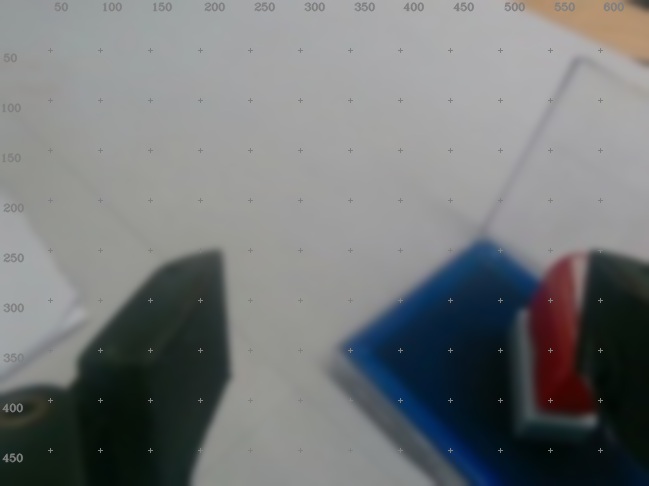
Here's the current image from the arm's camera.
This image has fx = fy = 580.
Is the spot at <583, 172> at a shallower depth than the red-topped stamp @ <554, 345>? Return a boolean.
false
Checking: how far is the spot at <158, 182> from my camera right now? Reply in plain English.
Approximately 29.8 centimetres.
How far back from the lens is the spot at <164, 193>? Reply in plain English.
It's about 29.2 centimetres away.
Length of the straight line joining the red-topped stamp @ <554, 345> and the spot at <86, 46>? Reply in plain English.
The distance is about 33.2 centimetres.
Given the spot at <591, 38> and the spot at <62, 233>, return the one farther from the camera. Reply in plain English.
My answer is the spot at <591, 38>.
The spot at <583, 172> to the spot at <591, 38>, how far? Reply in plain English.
Somewhere around 22.6 centimetres.
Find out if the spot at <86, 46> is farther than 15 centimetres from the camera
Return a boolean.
true
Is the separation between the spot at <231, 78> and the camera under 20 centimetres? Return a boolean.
false
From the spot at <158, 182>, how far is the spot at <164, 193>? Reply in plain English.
About 0.9 centimetres apart.
